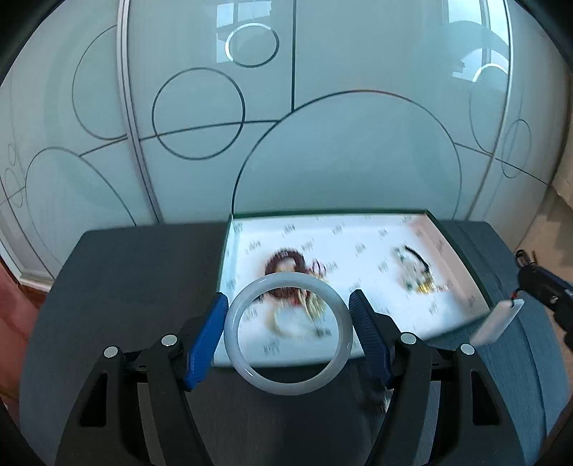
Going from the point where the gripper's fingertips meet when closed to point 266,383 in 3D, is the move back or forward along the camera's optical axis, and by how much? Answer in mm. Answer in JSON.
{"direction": "back", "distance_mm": 35}

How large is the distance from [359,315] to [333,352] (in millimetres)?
121

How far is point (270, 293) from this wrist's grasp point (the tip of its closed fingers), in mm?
121

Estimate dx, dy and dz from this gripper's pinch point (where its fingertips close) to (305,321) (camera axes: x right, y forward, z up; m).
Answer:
(0.018, 0.092, -0.052)

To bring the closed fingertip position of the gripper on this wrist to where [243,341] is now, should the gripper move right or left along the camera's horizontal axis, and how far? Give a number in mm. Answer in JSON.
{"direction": "left", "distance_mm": 45}

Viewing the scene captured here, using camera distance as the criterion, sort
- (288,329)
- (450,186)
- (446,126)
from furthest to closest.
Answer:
(450,186) → (446,126) → (288,329)

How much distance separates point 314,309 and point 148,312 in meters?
0.202

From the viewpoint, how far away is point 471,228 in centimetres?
35.4

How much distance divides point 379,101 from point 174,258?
0.385m

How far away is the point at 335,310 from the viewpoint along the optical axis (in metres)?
0.113

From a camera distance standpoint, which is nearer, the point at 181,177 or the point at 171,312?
the point at 171,312

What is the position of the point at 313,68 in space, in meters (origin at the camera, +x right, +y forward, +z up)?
(0.034, 0.233, 0.234)

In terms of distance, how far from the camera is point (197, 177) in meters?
0.334

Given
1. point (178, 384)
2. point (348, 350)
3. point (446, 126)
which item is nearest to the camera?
point (178, 384)

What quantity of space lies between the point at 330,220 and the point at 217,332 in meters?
0.261

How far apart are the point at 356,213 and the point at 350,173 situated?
7.6 centimetres

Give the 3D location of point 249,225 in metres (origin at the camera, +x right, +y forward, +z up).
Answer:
(-0.058, 0.318, 0.021)

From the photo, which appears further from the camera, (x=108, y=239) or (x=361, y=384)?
(x=108, y=239)

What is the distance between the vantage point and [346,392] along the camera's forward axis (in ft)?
0.537

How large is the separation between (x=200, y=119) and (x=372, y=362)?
1.120 feet

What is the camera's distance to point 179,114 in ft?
0.850

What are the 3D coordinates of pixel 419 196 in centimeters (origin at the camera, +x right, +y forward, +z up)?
(26.6, 38.5, 8.8)

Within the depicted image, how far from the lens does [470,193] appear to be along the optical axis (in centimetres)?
38.2

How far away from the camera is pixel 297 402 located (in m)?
0.158

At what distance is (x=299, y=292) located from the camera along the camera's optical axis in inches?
9.62

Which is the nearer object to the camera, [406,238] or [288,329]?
[288,329]

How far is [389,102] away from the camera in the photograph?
10.43 inches
